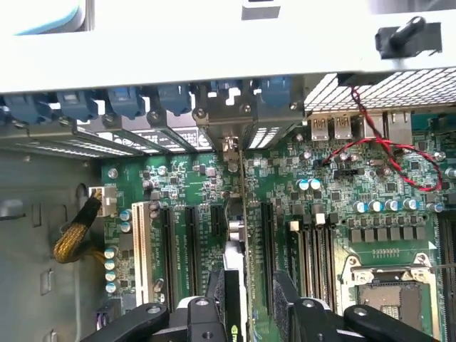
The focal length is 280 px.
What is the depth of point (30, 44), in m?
0.081
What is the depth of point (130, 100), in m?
0.111
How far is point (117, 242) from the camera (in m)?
0.233
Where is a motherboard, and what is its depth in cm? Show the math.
Pixel: (352, 233)
Endpoints: (105, 230), (450, 228)
Apparent size = √((450 - 105)² + (230 - 228)²) = 345 px
True size ≈ 28.3 cm
Distance from the camera = focal length · true size / apparent size = 280 · 28.3 / 345 = 23.0 cm
